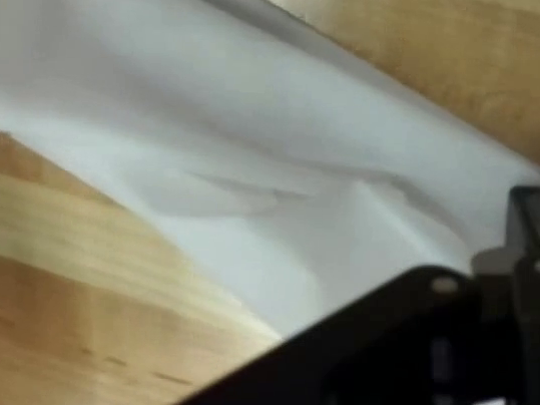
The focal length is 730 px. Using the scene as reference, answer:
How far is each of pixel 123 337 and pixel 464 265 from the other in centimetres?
10.7

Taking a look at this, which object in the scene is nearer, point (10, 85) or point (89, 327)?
point (10, 85)

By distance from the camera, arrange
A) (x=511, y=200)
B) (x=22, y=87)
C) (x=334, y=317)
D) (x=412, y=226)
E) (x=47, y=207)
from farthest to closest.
(x=47, y=207) → (x=22, y=87) → (x=412, y=226) → (x=511, y=200) → (x=334, y=317)

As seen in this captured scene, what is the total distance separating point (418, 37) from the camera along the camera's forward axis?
0.558 ft

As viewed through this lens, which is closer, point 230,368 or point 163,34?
point 163,34

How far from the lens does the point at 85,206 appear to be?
0.22 metres

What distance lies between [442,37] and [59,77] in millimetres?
99

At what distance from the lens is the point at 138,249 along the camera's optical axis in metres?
0.22

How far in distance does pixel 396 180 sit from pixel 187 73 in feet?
0.19

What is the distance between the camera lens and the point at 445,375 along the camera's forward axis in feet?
0.39

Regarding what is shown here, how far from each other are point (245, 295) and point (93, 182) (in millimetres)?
51

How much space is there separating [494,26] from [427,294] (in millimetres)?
78

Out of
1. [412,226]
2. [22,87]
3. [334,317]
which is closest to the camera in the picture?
[334,317]

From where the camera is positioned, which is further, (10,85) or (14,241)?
(14,241)

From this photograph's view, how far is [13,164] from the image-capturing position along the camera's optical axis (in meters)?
0.23

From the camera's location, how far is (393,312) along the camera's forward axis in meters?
0.11

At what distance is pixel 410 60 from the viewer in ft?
0.57

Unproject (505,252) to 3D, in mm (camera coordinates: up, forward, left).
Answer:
(-10, 146, -48)

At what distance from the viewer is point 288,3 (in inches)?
7.09

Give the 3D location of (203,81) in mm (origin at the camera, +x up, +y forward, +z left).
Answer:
(31, 191, 16)

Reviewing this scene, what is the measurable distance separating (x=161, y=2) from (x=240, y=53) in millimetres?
23

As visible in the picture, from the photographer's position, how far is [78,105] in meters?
0.20

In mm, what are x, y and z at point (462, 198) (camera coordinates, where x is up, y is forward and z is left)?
(1, 175, -47)
